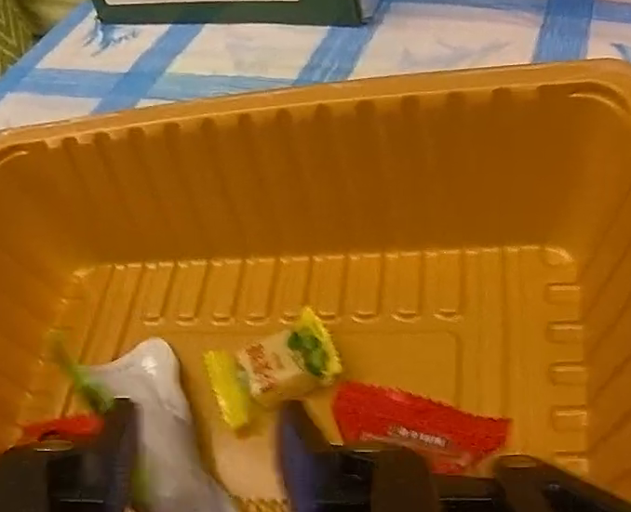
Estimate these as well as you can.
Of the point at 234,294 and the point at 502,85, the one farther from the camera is the point at 234,294.
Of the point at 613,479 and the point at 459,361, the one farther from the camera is the point at 459,361.
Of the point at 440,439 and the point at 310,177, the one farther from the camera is the point at 310,177.
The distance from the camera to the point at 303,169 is 25.4 cm.
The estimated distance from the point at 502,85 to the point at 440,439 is 11.5 cm.
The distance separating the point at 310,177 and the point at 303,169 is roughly 0.4 cm.
